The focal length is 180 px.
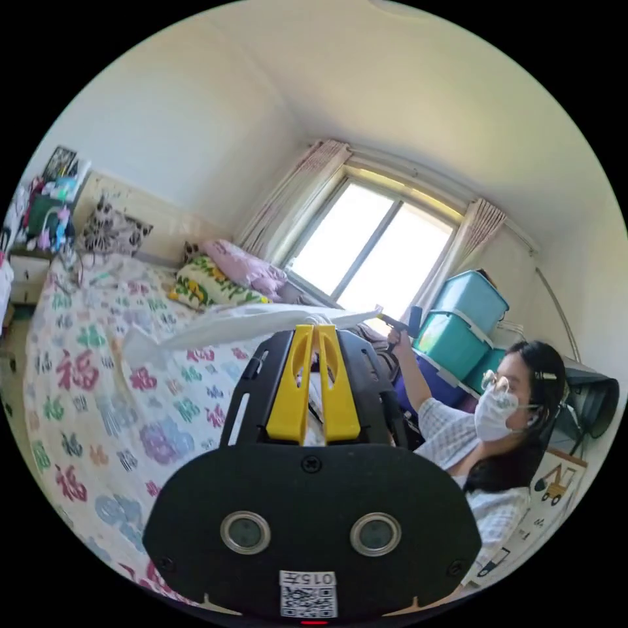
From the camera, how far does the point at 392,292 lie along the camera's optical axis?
1.903 m

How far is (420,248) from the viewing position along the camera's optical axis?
181.3 centimetres

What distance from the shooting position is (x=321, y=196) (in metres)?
2.096

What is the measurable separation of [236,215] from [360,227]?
65.89 inches

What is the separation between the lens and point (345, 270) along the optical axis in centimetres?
209.9

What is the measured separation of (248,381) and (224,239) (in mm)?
2679

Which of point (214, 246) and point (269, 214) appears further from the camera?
point (269, 214)

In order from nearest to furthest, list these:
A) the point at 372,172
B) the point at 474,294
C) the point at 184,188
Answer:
1. the point at 474,294
2. the point at 184,188
3. the point at 372,172

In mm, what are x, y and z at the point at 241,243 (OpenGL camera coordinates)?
(-964, 976, -2091)

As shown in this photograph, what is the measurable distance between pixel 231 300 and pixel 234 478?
1576 millimetres

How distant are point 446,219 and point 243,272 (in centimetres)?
234.2

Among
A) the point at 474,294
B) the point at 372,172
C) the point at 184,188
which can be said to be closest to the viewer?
the point at 474,294

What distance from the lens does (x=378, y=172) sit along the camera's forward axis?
1.836 m

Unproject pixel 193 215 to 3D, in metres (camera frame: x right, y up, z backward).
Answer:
(-1.456, 1.237, -1.655)

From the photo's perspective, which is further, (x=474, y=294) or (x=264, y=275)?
(x=264, y=275)

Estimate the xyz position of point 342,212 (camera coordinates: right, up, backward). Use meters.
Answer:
(0.329, 1.433, -2.171)

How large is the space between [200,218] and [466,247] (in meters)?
2.878

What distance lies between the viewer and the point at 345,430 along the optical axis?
6.1 centimetres

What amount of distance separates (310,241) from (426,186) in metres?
1.652

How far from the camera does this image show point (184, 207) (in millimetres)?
1511

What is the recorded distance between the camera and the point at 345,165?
200.8cm

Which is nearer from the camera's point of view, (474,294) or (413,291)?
(474,294)

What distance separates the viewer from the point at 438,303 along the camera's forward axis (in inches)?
51.55
